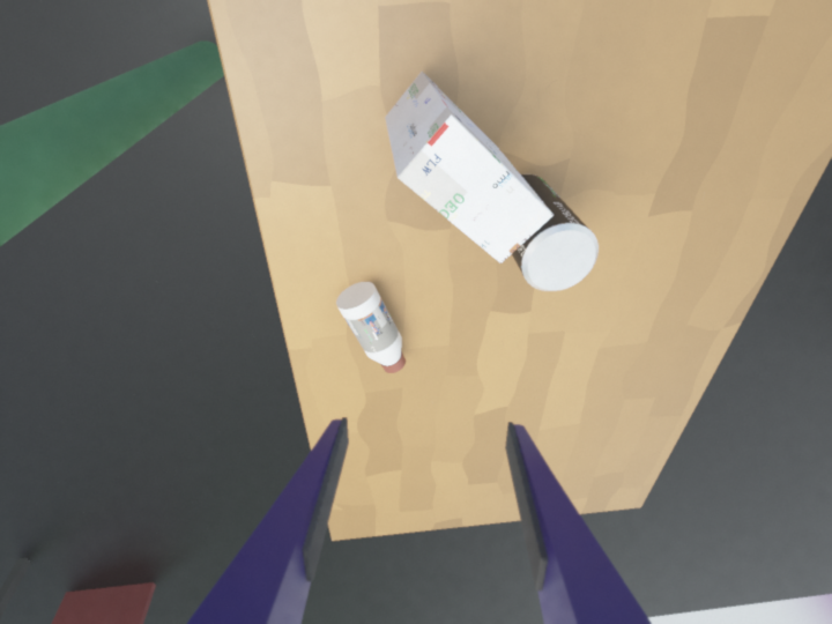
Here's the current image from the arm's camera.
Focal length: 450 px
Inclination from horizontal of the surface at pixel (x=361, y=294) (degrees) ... 90°
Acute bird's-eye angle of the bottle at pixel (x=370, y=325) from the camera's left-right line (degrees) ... 70°
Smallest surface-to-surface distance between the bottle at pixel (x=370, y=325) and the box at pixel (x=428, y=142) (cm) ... 14 centimeters
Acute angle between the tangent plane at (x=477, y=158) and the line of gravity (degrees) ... 90°
